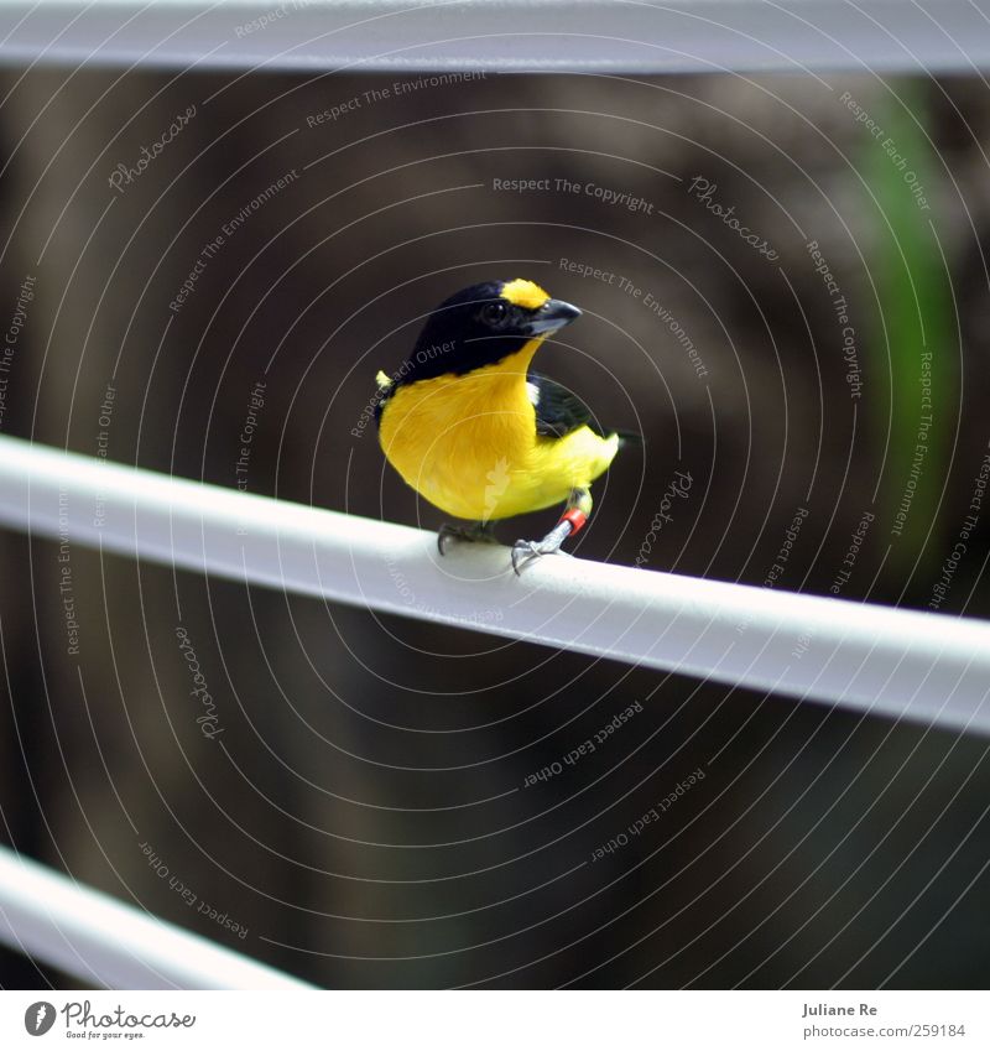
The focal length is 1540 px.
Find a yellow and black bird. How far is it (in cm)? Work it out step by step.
Pixel: (491, 417)
Endpoints: (457, 294), (533, 556)
Size in the image = sqrt((533 - 457)**2 + (556 - 294)**2) = 273 px
Actual size ~ 6.6 cm
Depth = focal length * actual size / size in the image = 1540 * 6.6 / 273 = 37.2 cm
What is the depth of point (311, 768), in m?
0.42
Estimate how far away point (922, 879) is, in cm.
37.7
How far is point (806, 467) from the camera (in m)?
0.43
